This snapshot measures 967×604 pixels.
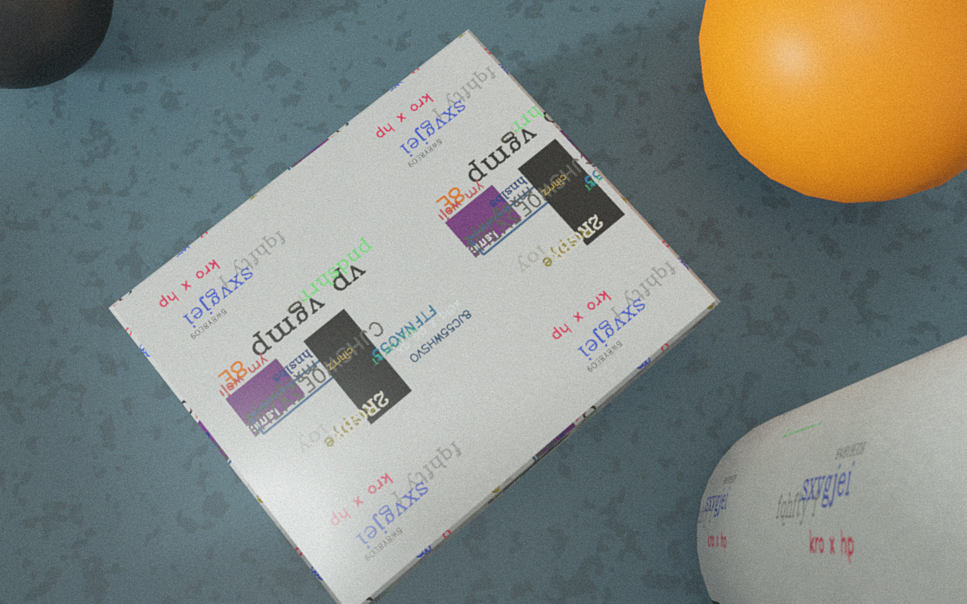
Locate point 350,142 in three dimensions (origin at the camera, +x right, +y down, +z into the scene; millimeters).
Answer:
(-26, -31, 197)

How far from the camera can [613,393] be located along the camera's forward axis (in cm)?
18.8

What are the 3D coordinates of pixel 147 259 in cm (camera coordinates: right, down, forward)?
(-7.4, -0.9, 22.1)

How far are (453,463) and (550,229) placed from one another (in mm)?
48

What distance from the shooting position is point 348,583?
178 millimetres

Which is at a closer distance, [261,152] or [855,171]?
[855,171]

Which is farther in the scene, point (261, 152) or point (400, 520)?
point (261, 152)

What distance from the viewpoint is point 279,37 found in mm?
233

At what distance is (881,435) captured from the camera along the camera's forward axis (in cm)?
11.0

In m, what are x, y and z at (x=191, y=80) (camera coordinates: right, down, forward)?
(-0.067, -0.051, 0.231)

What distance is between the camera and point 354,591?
17.8 centimetres

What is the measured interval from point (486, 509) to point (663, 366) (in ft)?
0.157

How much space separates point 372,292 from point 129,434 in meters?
0.066

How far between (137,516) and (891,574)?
0.515 feet

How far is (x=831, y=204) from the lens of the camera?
22.1 centimetres

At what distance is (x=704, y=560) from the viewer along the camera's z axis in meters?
0.194

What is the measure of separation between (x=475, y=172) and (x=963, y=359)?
11.0cm

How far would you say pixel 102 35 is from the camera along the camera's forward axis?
0.217 meters

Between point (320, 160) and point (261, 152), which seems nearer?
point (320, 160)

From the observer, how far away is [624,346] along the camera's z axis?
18.7 cm

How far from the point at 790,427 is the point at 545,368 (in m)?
0.046
